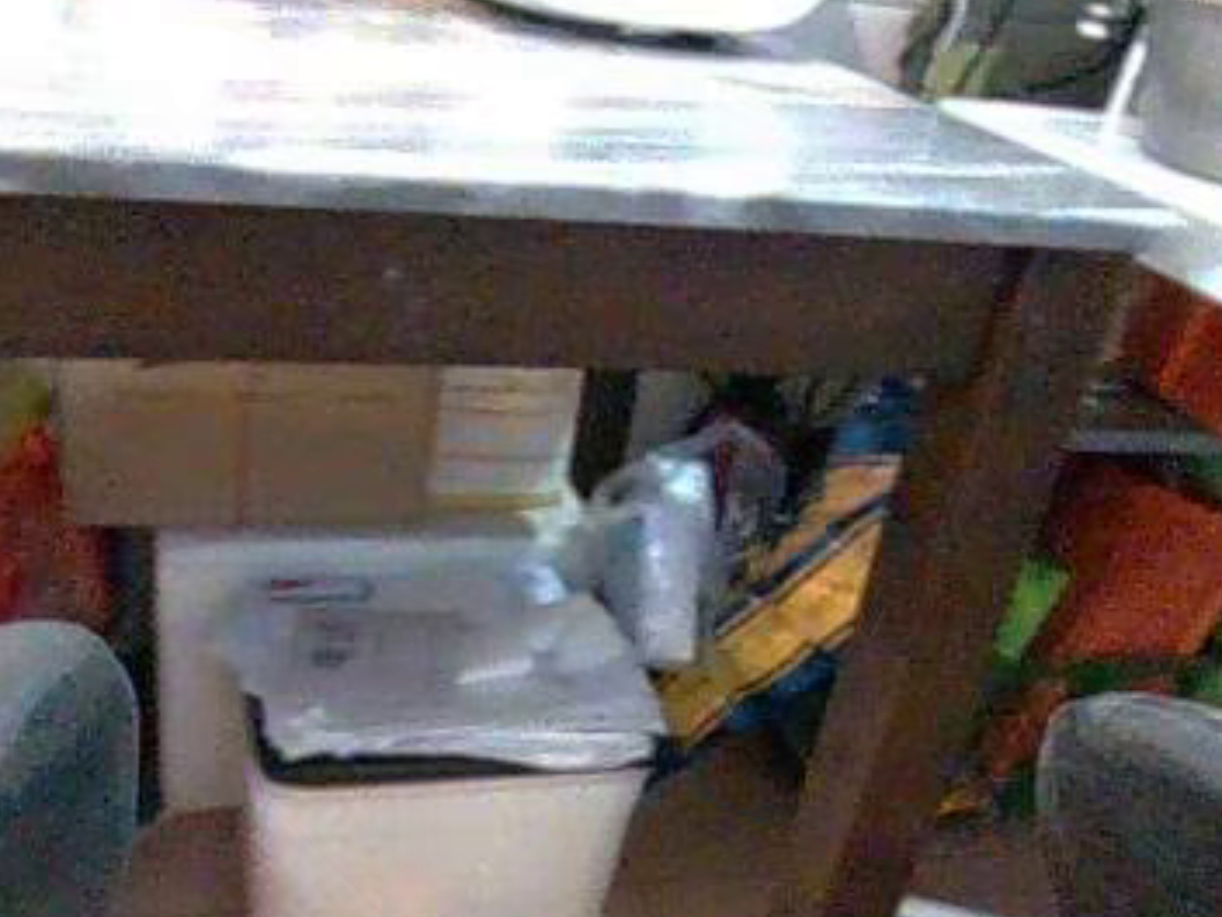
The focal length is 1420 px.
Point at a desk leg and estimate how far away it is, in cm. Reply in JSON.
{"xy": [991, 435], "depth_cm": 76.4}
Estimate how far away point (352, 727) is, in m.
1.030
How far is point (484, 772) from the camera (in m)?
1.063
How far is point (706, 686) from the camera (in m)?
1.220
